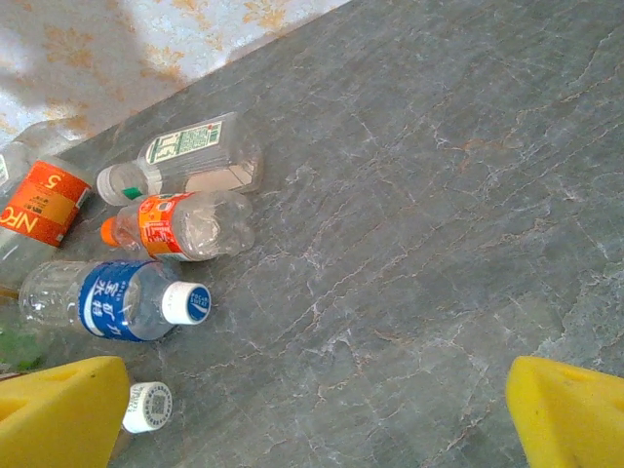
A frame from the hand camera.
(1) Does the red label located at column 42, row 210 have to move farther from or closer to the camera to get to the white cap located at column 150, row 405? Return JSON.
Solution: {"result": "closer"}
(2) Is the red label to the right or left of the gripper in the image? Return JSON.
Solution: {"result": "left"}
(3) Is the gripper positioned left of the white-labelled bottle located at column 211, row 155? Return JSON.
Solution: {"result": false}
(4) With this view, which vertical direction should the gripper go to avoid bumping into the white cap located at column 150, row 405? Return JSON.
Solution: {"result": "up"}
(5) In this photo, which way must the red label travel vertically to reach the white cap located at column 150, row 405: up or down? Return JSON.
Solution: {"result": "down"}
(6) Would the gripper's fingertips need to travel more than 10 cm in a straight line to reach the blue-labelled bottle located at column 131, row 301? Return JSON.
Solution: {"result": true}
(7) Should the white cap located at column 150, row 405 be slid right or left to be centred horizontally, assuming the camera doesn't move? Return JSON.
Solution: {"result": "right"}
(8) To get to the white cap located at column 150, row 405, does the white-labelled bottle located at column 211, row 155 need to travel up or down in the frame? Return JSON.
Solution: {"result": "down"}
